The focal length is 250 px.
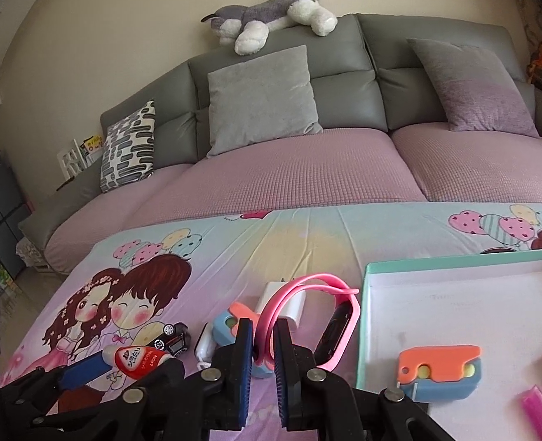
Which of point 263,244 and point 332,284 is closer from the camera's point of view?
point 332,284

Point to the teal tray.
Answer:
(363,315)

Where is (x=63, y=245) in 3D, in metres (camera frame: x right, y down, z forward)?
(-0.901, 0.070, 0.832)

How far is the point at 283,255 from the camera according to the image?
1.038ft

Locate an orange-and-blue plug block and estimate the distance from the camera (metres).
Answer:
[439,369], 0.125 metres

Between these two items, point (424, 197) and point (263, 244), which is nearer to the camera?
point (263, 244)

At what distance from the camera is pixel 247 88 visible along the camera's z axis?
2.681 ft

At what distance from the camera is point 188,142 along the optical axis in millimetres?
1082

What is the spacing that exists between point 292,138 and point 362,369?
723 millimetres

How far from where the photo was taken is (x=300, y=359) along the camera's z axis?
0.084 metres

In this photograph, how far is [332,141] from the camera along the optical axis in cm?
67.6

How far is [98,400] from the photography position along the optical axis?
0.182 meters

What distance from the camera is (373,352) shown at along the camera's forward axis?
17.7 centimetres

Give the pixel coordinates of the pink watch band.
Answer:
[311,293]

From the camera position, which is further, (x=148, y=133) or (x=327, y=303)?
(x=148, y=133)

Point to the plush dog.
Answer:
(268,20)

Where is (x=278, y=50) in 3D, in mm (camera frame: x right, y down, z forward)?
(37, -678, 844)

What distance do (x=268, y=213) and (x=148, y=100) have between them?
41.36 inches

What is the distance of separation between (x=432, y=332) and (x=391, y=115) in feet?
2.796

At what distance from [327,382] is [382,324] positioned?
0.513ft

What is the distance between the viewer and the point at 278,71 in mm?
794
